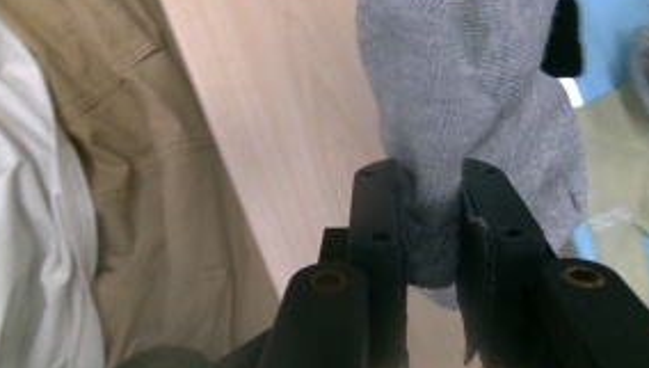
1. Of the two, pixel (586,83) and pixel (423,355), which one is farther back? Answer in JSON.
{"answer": "pixel (423,355)"}
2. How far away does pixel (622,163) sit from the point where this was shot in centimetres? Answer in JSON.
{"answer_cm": 25.1}
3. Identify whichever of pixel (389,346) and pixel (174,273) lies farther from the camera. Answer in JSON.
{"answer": "pixel (174,273)"}
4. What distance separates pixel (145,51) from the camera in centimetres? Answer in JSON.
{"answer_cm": 37.5}
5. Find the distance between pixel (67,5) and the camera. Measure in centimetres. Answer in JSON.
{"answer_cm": 37.3}
